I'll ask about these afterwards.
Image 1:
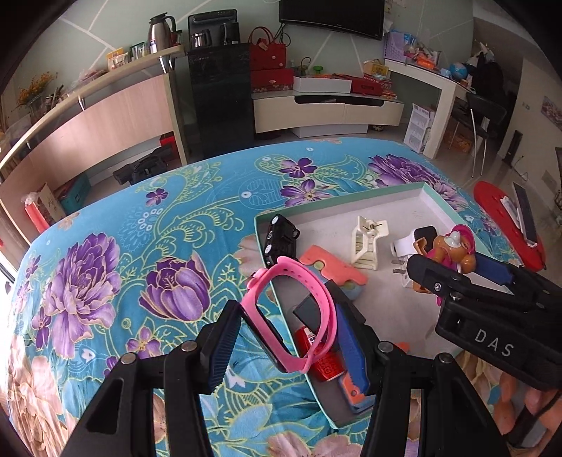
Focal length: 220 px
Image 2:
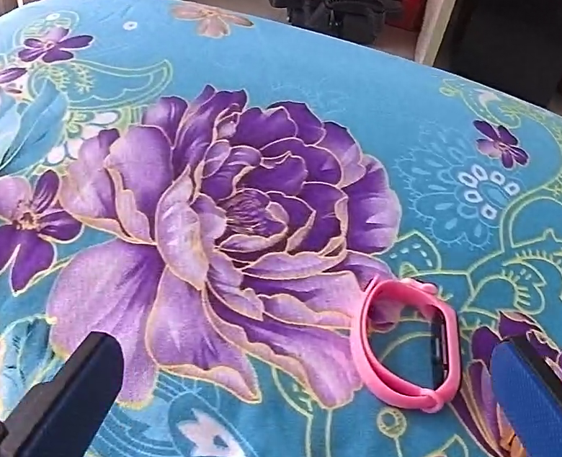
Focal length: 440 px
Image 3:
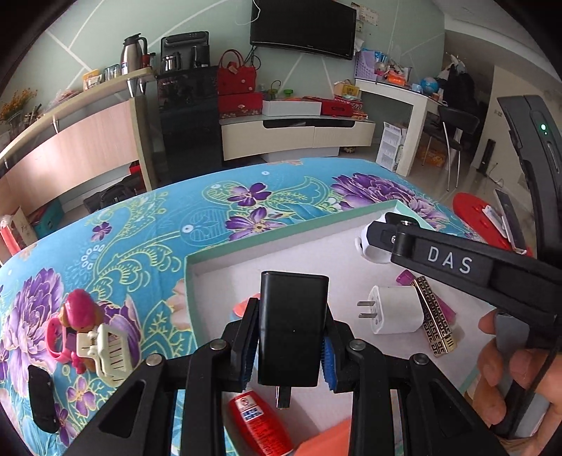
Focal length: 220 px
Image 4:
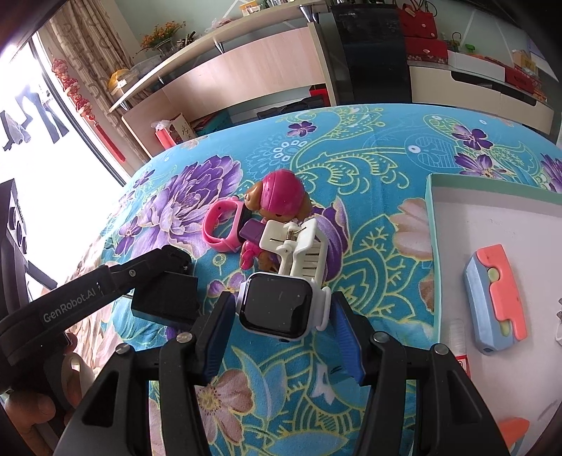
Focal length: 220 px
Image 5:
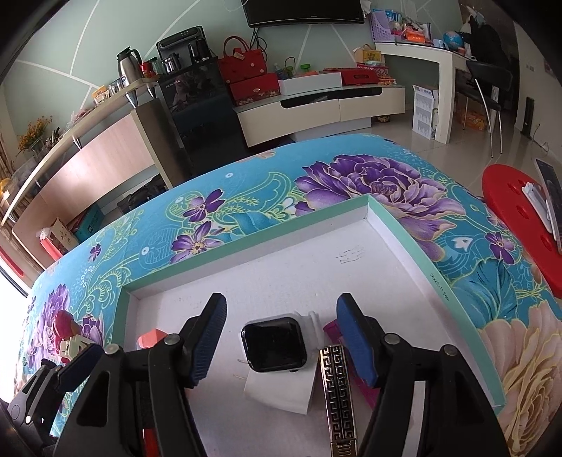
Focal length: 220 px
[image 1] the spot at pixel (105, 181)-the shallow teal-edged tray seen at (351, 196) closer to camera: the shallow teal-edged tray seen at (351, 196)
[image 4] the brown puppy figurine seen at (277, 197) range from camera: 13.7 centimeters
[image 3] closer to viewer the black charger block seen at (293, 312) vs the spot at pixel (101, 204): the black charger block seen at (293, 312)
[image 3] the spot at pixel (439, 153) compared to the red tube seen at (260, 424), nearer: the red tube seen at (260, 424)
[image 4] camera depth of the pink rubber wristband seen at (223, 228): 21.6 centimeters
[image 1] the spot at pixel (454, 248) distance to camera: 13.1 centimeters
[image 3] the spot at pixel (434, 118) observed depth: 202.0 centimeters
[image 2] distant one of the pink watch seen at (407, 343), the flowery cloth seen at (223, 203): the flowery cloth
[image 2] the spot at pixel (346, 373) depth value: 18.6 centimeters
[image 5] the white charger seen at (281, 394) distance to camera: 10.5 centimeters
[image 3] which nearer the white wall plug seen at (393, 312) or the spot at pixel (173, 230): the white wall plug seen at (393, 312)
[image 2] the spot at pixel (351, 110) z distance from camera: 29.3 centimeters
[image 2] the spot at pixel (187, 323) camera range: 19.2 centimeters
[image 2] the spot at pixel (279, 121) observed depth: 28.1 centimeters
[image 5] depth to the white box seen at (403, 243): 16.5 centimeters
